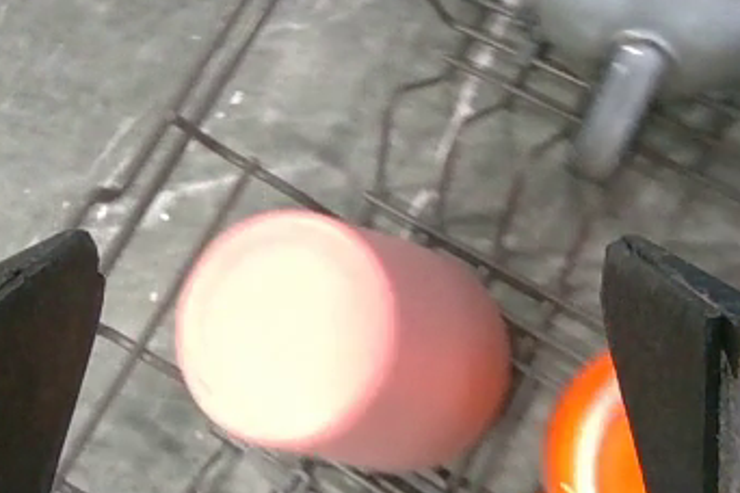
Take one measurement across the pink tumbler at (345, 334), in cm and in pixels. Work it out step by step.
Real size ~ 6.0 cm
Endpoints: (315, 456), (371, 232)
Size in pixels = sqrt((371 - 315)**2 + (456 - 232)**2) = 231 px
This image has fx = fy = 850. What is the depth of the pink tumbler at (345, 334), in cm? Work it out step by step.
Distance from the camera = focal length * real size / size in pixels = 850 * 6.0 / 231 = 22.1 cm
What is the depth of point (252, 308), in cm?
22.2
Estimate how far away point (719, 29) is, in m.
0.272
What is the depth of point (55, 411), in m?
0.128
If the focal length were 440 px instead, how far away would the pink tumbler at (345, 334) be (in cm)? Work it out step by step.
Distance from the camera = focal length * real size / size in pixels = 440 * 6.0 / 231 = 11.4 cm
